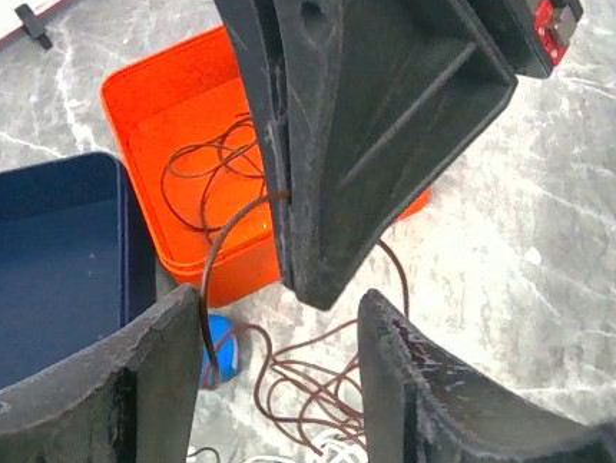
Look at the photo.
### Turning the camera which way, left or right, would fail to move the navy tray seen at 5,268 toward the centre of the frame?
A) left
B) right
B

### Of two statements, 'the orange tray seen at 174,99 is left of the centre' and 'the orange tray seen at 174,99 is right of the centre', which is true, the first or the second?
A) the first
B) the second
A

